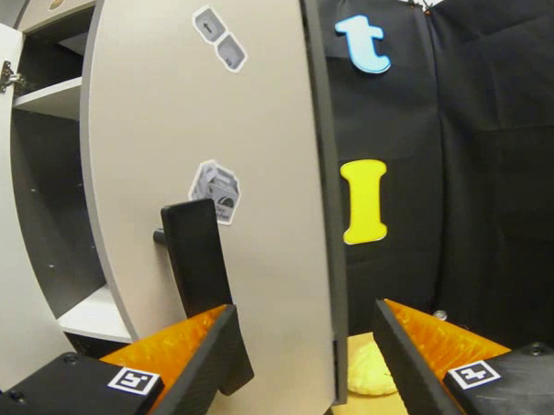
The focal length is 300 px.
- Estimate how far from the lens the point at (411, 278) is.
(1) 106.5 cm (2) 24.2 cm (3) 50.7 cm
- 1
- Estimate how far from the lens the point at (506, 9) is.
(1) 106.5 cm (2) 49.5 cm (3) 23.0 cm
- 2
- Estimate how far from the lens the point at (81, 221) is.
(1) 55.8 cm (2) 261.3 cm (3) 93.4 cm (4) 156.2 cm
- 1
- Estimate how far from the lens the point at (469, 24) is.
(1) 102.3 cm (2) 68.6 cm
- 2
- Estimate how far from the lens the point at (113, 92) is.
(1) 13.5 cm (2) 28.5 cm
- 1
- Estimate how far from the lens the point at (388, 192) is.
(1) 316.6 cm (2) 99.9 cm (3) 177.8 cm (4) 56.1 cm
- 2
